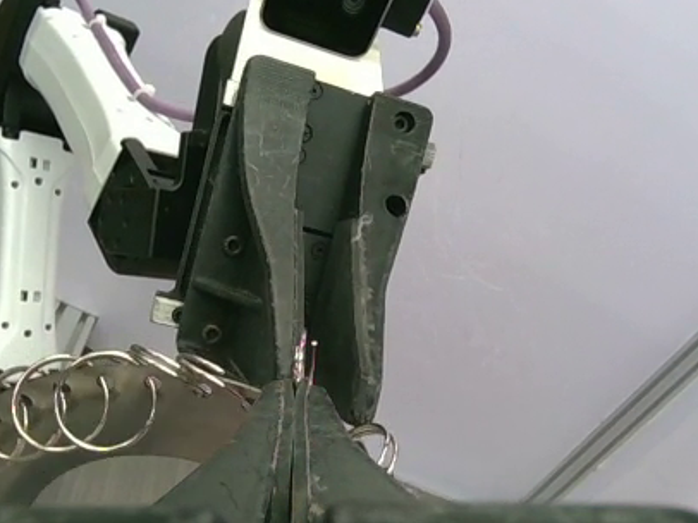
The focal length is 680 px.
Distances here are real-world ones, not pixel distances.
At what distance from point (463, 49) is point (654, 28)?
0.20 metres

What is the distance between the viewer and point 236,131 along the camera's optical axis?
22.2 centimetres

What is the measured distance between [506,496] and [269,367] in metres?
0.98

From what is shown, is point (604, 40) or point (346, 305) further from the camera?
point (604, 40)

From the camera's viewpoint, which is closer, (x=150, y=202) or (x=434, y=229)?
(x=150, y=202)

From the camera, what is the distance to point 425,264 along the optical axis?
857 mm

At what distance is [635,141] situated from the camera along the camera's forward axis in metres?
0.81

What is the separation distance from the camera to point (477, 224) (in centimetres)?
83.7

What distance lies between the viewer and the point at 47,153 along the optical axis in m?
0.52

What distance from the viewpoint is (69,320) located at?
2.708 feet

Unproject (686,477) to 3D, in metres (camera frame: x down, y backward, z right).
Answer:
(0.278, -0.873, 0.434)

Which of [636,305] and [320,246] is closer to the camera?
[320,246]

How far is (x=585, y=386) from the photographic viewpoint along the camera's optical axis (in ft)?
3.17

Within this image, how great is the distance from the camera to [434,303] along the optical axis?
0.89 metres

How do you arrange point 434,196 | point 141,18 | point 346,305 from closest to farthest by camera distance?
point 346,305 → point 141,18 → point 434,196

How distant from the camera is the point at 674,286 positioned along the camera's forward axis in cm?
89.9

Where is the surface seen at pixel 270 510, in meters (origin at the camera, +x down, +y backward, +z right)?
(0.030, -0.078, -0.009)

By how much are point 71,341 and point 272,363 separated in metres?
0.71

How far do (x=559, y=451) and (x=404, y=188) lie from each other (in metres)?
0.91

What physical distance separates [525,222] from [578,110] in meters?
0.14

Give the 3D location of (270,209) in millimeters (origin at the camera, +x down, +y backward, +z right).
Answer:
(-15, -199, -23)

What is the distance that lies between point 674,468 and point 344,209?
843mm

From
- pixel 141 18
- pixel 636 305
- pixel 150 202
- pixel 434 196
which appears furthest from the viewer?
pixel 636 305
